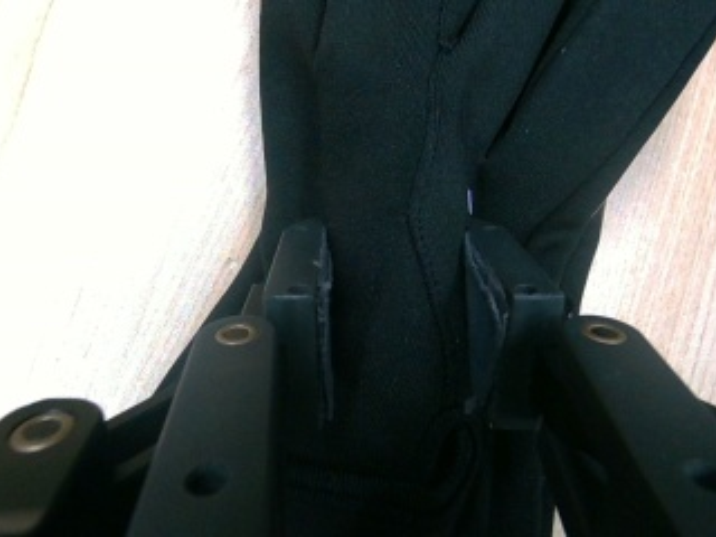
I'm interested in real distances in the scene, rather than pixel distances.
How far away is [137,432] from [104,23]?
10.8 cm

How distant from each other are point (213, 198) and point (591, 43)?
8.8cm

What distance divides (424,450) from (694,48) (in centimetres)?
9.6

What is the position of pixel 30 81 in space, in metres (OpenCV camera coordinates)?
(-0.081, -0.046, 0.120)

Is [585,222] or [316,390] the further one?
[585,222]

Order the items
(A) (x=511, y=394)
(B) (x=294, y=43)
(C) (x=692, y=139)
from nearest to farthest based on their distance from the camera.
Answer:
(A) (x=511, y=394)
(B) (x=294, y=43)
(C) (x=692, y=139)

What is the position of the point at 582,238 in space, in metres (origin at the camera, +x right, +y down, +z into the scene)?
(0.052, -0.007, 0.111)

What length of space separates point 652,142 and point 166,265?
0.411ft

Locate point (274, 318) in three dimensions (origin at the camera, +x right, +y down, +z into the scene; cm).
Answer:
(-1.3, 0.8, 7.7)

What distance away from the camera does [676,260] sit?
0.120 m

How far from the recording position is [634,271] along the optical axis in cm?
11.9

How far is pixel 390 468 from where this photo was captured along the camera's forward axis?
94 mm

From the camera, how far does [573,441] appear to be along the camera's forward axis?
2.58 inches

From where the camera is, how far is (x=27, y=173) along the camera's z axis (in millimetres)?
116

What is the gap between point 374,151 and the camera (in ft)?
0.309

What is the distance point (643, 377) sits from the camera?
0.063m

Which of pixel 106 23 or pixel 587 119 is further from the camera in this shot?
pixel 106 23

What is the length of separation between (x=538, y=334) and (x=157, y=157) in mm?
95

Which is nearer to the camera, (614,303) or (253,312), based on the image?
(253,312)

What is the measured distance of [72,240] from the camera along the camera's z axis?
0.114 m

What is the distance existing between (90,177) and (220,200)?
0.032m

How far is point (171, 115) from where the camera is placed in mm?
120

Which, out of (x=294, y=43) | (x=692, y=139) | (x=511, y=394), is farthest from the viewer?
(x=692, y=139)
